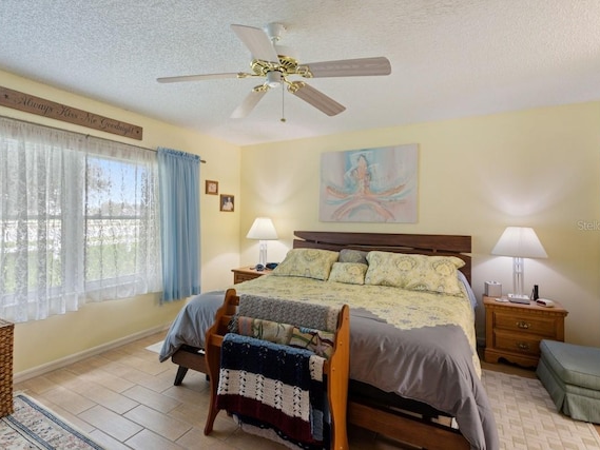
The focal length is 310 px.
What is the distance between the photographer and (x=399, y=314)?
6.87ft

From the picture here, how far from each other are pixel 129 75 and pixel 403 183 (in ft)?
9.64

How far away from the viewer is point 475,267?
3373 mm

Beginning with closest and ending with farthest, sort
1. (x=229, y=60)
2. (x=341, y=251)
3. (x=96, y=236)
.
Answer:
1. (x=229, y=60)
2. (x=96, y=236)
3. (x=341, y=251)

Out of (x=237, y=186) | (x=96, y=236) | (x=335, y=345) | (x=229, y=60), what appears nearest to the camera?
(x=335, y=345)

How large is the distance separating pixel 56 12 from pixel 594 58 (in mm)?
3394

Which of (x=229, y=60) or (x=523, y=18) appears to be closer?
(x=523, y=18)

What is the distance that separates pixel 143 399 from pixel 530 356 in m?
3.22

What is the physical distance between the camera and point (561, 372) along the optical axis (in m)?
2.18

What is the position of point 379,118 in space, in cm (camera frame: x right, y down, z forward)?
(87, -118, 347)

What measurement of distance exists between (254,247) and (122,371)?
2.41 meters

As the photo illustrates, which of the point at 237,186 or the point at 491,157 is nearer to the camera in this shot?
the point at 491,157

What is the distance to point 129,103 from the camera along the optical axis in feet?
10.0

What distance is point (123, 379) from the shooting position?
2.55 meters

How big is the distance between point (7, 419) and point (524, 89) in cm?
455

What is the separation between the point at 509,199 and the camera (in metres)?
3.24

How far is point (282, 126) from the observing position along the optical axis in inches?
150

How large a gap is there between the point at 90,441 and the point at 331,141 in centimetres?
371

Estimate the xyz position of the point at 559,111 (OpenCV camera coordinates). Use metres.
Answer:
(2.48, -1.09, 3.05)

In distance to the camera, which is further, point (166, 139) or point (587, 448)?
point (166, 139)

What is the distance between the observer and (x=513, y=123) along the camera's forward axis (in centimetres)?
321

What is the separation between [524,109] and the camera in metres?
3.14

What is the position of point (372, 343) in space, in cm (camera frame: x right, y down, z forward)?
(41, 66, 177)
